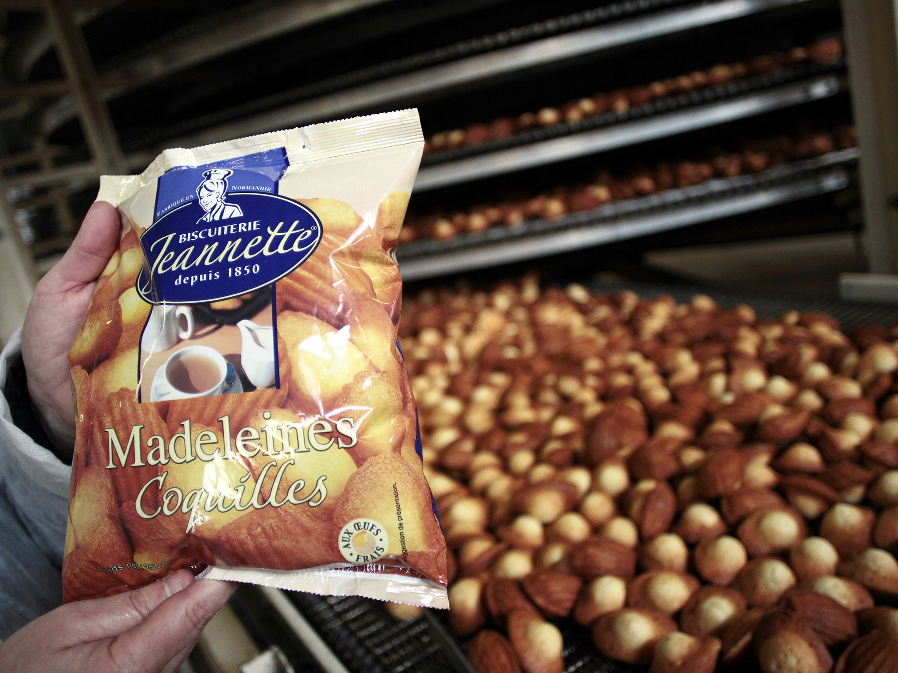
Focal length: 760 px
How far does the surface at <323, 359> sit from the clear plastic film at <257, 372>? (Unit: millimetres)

Just about 36 millimetres.

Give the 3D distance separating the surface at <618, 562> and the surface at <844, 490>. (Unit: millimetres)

About 177 millimetres.

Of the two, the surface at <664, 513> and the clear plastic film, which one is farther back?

That would be the surface at <664, 513>.

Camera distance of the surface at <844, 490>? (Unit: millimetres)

It's 556 millimetres away.

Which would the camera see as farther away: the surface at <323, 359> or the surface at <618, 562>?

The more distant is the surface at <618, 562>.

